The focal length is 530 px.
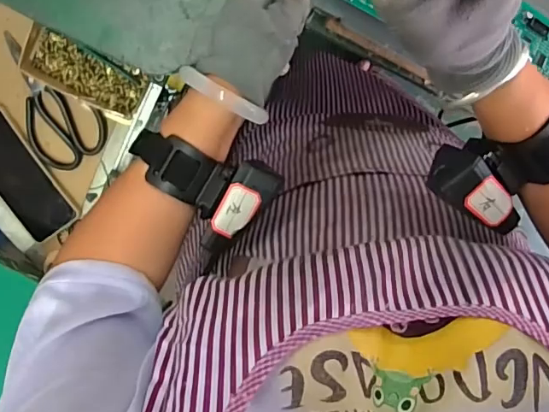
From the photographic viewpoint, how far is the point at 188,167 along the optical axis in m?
0.34

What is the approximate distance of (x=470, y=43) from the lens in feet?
0.70

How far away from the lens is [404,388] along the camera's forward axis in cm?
23.7

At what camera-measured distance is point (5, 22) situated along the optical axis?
0.49m

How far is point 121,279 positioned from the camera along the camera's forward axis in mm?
323

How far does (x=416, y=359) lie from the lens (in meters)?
0.24

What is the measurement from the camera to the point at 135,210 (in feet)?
1.12

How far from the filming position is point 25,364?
0.870 feet

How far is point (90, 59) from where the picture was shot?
1.630 feet
